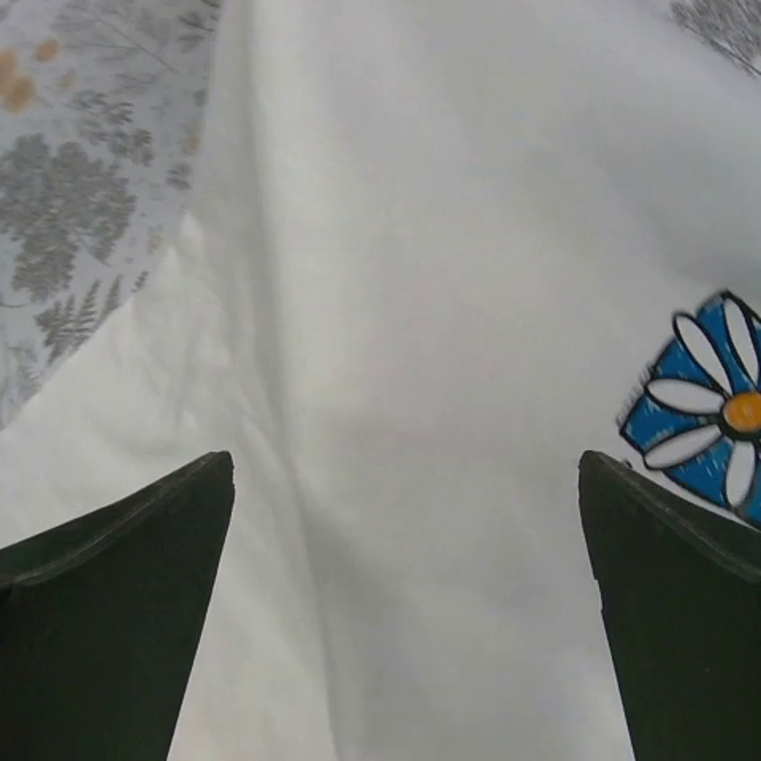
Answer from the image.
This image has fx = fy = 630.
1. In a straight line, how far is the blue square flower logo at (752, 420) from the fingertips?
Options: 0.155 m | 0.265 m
0.155 m
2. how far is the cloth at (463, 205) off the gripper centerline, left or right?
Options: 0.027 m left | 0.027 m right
0.027 m right
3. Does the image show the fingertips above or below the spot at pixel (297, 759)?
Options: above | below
above
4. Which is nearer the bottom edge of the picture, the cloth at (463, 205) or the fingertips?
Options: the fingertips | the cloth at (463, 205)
the fingertips
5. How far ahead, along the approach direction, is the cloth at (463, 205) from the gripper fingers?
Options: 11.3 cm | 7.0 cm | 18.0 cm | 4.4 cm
18.0 cm
